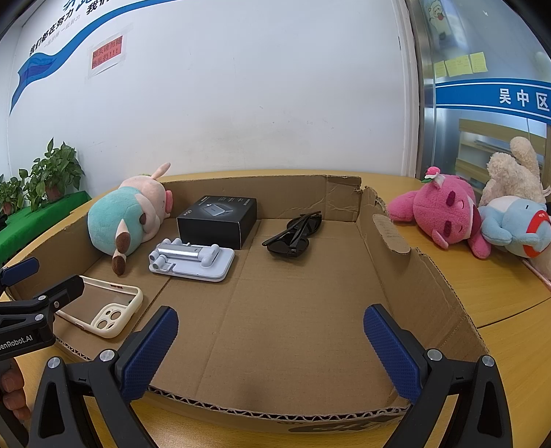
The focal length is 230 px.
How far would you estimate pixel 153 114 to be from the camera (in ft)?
2.592

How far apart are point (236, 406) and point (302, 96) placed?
89.2 centimetres

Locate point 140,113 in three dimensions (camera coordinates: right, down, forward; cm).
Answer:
(-59.8, -51.0, 78.5)

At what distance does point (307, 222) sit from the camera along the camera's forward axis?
12.95 inches

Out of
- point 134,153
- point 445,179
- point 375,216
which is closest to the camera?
point 375,216

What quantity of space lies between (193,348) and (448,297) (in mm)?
202

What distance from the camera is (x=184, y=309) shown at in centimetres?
20.3

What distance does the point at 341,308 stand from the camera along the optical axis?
0.201 meters

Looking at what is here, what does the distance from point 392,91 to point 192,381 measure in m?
1.026

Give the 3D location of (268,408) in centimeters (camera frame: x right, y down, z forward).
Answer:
(-0.4, 12.3, 11.3)

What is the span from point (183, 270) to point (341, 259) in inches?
7.74

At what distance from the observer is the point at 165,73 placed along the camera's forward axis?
71.1 cm

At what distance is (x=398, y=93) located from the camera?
701mm

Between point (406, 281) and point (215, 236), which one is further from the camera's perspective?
point (215, 236)

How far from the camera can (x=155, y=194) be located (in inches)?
12.56

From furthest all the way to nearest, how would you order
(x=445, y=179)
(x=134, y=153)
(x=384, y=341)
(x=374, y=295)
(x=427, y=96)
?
(x=134, y=153) > (x=427, y=96) > (x=445, y=179) > (x=374, y=295) > (x=384, y=341)

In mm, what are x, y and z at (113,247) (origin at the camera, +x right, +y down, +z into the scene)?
(-223, 27, 249)

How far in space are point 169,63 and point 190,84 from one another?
0.539ft

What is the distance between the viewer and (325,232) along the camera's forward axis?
13.67 inches

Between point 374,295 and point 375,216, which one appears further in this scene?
point 375,216

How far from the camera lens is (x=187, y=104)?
77.6cm

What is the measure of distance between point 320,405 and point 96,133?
52.25 inches
